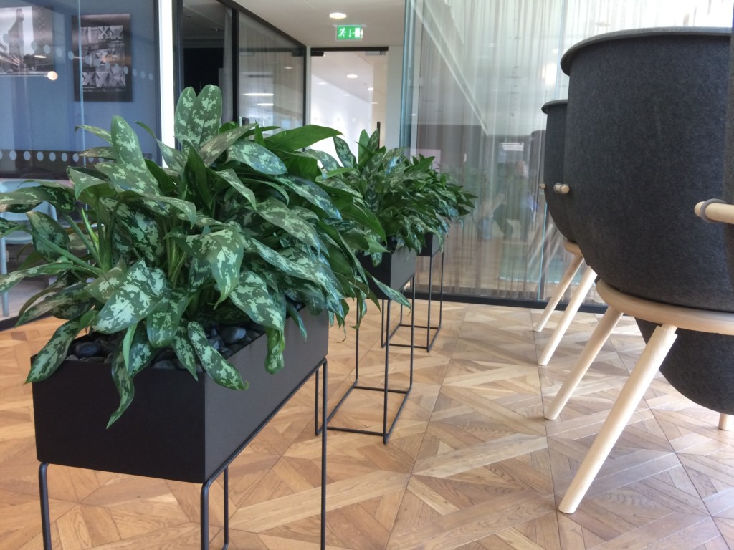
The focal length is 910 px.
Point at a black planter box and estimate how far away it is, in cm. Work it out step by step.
Location: (167, 411)
Endpoints: (37, 442), (324, 356)
Span in pixels = sqrt((324 - 37)**2 + (442 - 356)**2) = 300 px
True span ~ 45.6 cm
Distance from the camera = focal length * true span / span in pixels = 910 * 45.6 / 300 = 138.3 cm
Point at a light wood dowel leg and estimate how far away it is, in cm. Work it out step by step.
Location: (619, 415)
Endpoints: (563, 513), (669, 325)
Span in pixels = sqrt((669 - 563)**2 + (513 - 325)**2) = 216 px
True span ~ 48.0 cm
Distance from the camera = focal length * true span / span in pixels = 910 * 48.0 / 216 = 202.2 cm
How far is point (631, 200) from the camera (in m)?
1.907
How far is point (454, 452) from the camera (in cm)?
234.7
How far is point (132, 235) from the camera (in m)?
1.412
